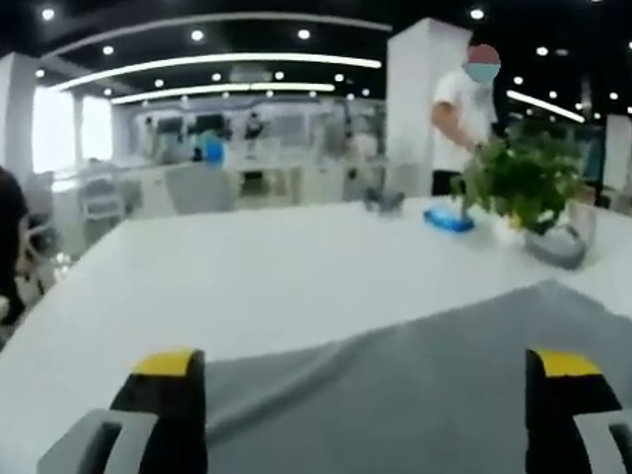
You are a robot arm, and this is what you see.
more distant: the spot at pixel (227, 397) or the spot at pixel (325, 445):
spot at pixel (227, 397)
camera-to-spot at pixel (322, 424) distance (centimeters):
13
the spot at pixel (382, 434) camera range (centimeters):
11
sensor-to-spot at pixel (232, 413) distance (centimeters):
15
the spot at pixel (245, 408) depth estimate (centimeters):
15
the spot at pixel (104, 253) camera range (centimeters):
36
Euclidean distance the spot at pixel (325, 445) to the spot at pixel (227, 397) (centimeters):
7
